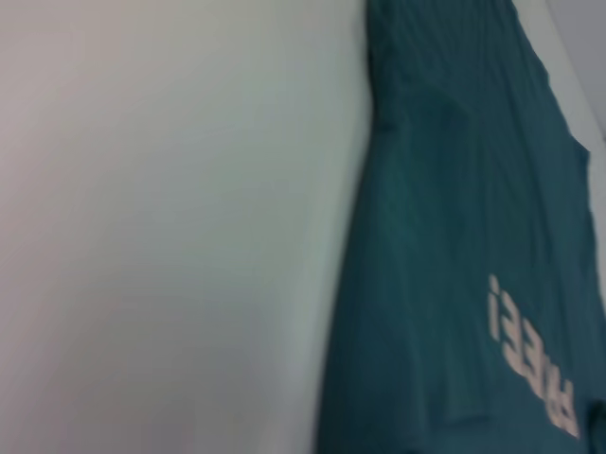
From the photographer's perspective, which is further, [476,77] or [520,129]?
[520,129]

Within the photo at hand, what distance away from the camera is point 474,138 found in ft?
1.41

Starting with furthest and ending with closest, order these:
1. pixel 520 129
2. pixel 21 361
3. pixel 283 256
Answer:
pixel 520 129 → pixel 283 256 → pixel 21 361

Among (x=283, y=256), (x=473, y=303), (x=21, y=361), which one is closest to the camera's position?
(x=21, y=361)

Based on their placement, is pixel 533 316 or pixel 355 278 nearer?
pixel 355 278

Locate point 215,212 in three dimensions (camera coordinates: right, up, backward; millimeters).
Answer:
(-26, 6, -186)

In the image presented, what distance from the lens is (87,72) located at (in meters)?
0.16

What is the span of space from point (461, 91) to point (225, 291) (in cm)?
31.6

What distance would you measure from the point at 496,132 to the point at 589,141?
58.9 cm

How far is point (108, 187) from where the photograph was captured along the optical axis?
15.4 cm

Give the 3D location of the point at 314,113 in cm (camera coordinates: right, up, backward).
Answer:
(0.8, 5.2, -25.5)

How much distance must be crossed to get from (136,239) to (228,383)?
0.167 ft

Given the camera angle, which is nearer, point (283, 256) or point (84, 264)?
point (84, 264)

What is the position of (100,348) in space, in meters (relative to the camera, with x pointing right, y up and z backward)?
(-0.047, -0.029, -0.140)

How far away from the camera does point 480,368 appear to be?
0.32 m

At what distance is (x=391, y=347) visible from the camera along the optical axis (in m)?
0.23

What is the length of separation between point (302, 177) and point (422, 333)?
0.10 m

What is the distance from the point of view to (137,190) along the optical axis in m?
0.16

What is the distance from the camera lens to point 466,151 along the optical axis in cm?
40.3

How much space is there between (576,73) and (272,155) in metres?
1.01

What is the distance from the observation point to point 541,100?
678 mm

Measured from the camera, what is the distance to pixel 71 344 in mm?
135
